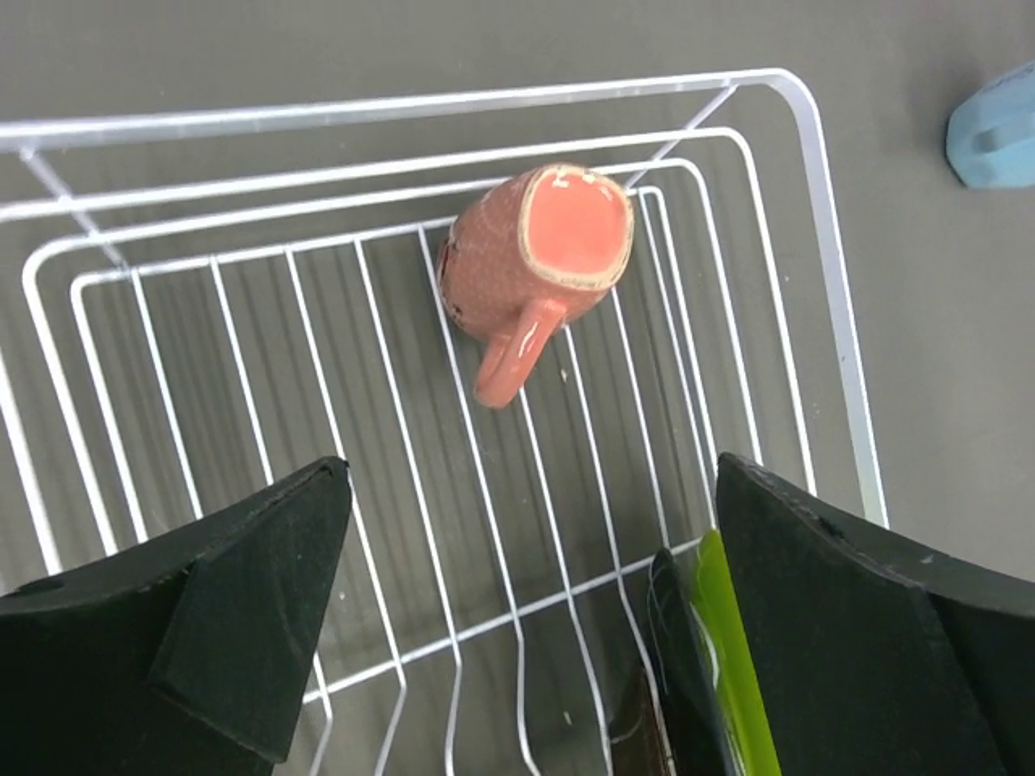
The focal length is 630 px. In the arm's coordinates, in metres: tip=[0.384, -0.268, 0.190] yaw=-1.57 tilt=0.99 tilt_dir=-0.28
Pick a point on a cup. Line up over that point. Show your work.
Cup: at (537, 251)
Spot straight below the gripper: (397, 448)
Gap right in the image ≈ 0.027 m
Gap up in the image ≈ 0.070 m
Image right, in the arm's axes = (cos(yaw), sin(yaw)) = (cos(-1.57), sin(-1.57)) = (0.001, -1.000)
Image up, in the arm's axes = (-sin(yaw), cos(yaw)) = (1.000, 0.001)
Move = gap right × image right + gap up × image up = 0.027 × (0.001, -1.000) + 0.070 × (1.000, 0.001) = (0.070, -0.027) m
Target = tip + move = (0.384, -0.268) + (0.070, -0.027) = (0.454, -0.295) m
Distance to move = √(0.070² + (-0.027)²) = 0.075 m
Lined up before the move (within 0.02 m)? 0.075 ≥ 0.02, so no
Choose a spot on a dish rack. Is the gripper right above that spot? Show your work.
Dish rack: at (232, 322)
Spot straight below the gripper: (397, 448)
Gap right in the image ≈ -0.074 m
Gap up in the image ≈ 0.056 m
Image right, in the arm's axes = (cos(yaw), sin(yaw)) = (cos(-1.57), sin(-1.57)) = (0.001, -1.000)
Image up, in the arm's axes = (-sin(yaw), cos(yaw)) = (1.000, 0.001)
Move = gap right × image right + gap up × image up = -0.074 × (0.001, -1.000) + 0.056 × (1.000, 0.001) = (0.056, 0.074) m
Target = tip + move = (0.384, -0.268) + (0.056, 0.074) = (0.440, -0.194) m
Distance to move = √(0.056² + 0.074²) = 0.093 m
Lined up (within 0.02 m)? 0.093 ≥ 0.02, so no
